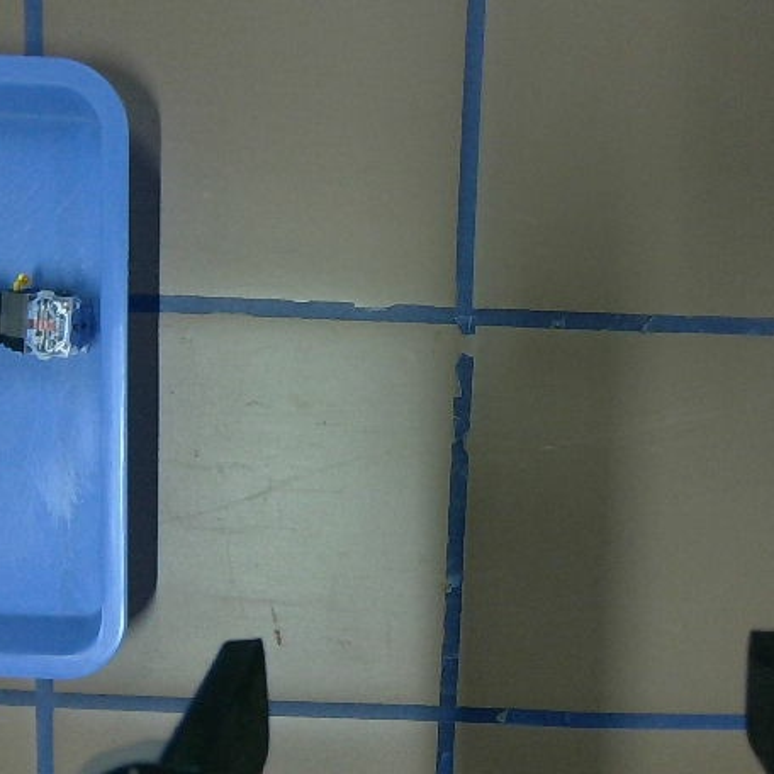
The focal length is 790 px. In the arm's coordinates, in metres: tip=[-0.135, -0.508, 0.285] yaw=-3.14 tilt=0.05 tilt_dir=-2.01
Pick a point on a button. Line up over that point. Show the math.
Button: at (2, 316)
Where the gripper would land: (455, 433)
Offset right in the image ≈ -0.236 m
Offset up in the image ≈ 0.071 m
Image right, in the arm's axes = (cos(yaw), sin(yaw)) = (cos(-3.14), sin(-3.14)) = (-1.000, -0.002)
Image up, in the arm's axes = (-sin(yaw), cos(yaw)) = (0.002, -1.000)
Move = offset right × image right + offset up × image up = -0.236 × (-1.000, -0.002) + 0.071 × (0.002, -1.000) = (0.236, -0.071) m
Goal = tip + move = (-0.135, -0.508) + (0.236, -0.071) = (0.101, -0.579) m
Length of the move = √(0.236² + (-0.071)²) = 0.246 m
Lined up before moving (within 0.02 m)? 0.246 ≥ 0.02, so no
